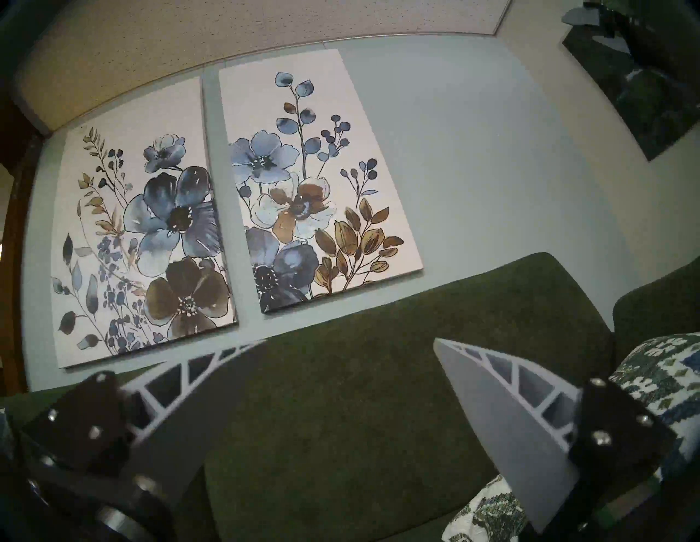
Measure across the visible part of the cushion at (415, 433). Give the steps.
Real size ≈ 42.8 cm
Edges: (375, 307), (441, 515)
Size in the image = √((441 - 375)² + (515 - 307)²) = 218 px
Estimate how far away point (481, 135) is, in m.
1.200
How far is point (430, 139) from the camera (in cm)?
116.4
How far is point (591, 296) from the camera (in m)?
1.045
